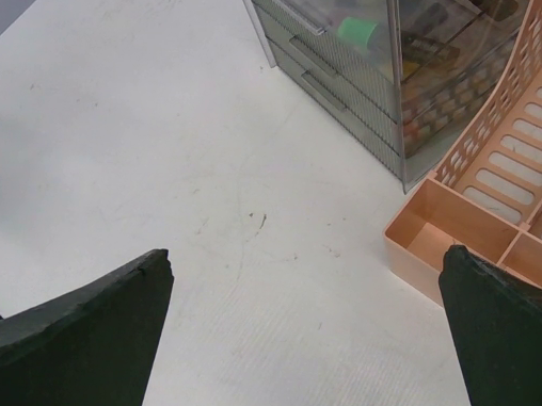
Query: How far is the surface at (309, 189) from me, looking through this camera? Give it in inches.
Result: around 19.5 inches
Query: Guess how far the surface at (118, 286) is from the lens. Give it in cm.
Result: around 11.1 centimeters
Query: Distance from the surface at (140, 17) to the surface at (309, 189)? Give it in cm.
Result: around 42.0 centimeters
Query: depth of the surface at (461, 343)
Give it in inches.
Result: around 4.9 inches
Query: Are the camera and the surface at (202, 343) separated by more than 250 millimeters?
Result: yes
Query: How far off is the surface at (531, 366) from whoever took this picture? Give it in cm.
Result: around 8.5 centimeters
